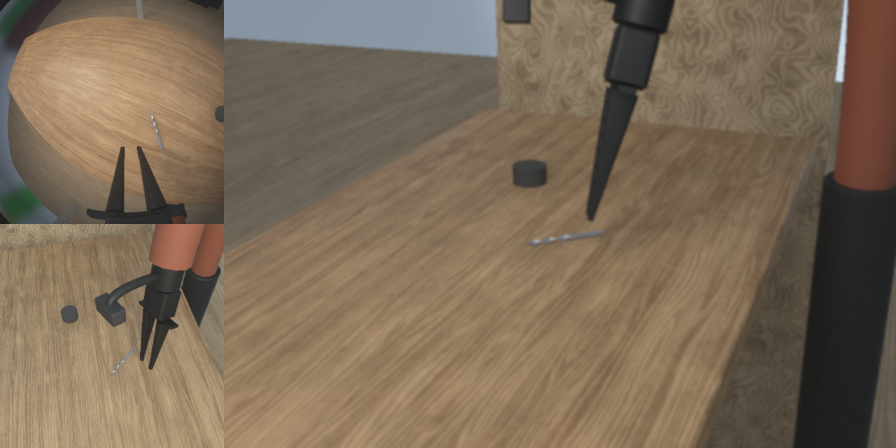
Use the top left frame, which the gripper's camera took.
Input: Determine whether the drill bit is positioned to the right of the gripper in the frame.
A: No
B: Yes
Output: B: Yes
Input: Up or down in my own frame, to aim at the drill bit?
A: up
B: down
Output: A: up
Input: What is the remaining forward travel for the fingers to reach the drill bit?
A: 3.5 cm
B: 1.9 cm
Output: A: 3.5 cm
